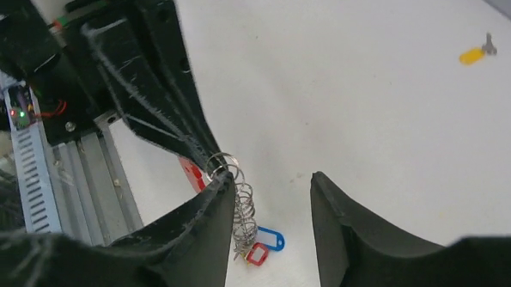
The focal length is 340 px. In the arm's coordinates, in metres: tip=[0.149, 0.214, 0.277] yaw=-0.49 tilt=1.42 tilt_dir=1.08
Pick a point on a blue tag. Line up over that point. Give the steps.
Blue tag: at (271, 239)
Where the gripper would land: (276, 276)
Error right in the picture ≈ -0.006 m
Error up in the picture ≈ 0.042 m
Picture right, in the arm's axes = (cos(yaw), sin(yaw)) = (cos(-0.49), sin(-0.49)) = (0.882, -0.471)
Picture up, in the arm's axes = (-sin(yaw), cos(yaw)) = (0.471, 0.882)
Move = error right × picture right + error up × picture up = -0.006 × (0.882, -0.471) + 0.042 × (0.471, 0.882) = (0.014, 0.040) m
Goal = tip + move = (0.149, 0.214) + (0.014, 0.040) = (0.163, 0.254) m
Distance to move = √(0.014² + 0.040²) = 0.042 m
Already lined up (within 0.02 m)? 0.042 ≥ 0.02, so no
